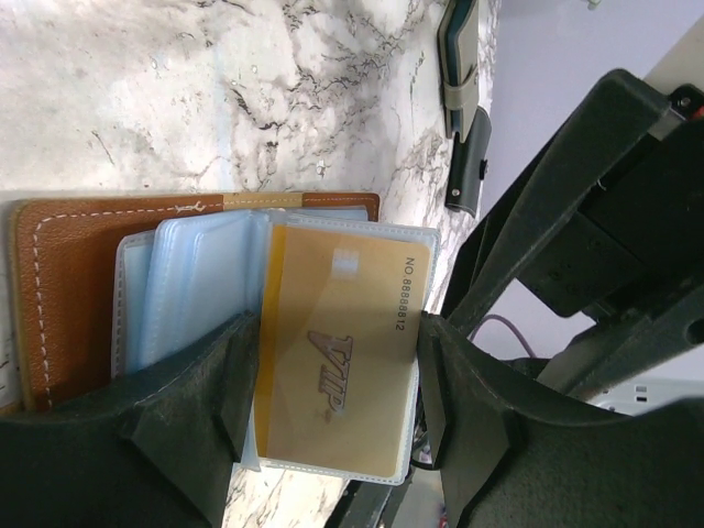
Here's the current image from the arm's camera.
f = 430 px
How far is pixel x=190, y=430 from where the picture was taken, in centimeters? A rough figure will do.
9 centimeters.
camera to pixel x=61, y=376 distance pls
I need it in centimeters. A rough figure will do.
9 centimeters.
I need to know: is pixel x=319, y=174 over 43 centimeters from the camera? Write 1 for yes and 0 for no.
0
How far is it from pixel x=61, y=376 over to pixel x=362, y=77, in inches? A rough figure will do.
7 inches.
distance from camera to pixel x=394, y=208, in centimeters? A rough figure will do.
29 centimeters.
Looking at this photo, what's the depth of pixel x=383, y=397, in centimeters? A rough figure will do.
15 centimeters.
